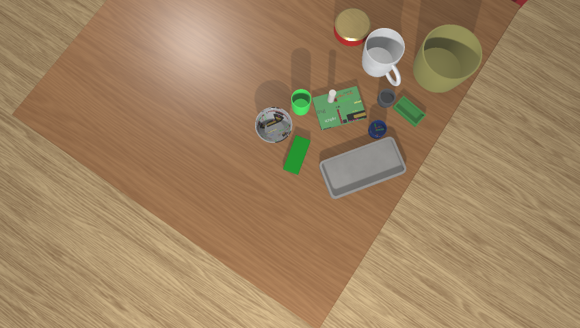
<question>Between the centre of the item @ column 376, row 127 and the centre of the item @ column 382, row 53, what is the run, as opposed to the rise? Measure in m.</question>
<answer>0.168</answer>
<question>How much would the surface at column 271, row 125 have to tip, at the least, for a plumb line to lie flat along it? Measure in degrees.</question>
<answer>90</answer>
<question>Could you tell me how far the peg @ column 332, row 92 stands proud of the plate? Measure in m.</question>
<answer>0.045</answer>
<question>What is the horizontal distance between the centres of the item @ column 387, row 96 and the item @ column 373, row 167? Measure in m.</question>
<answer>0.173</answer>
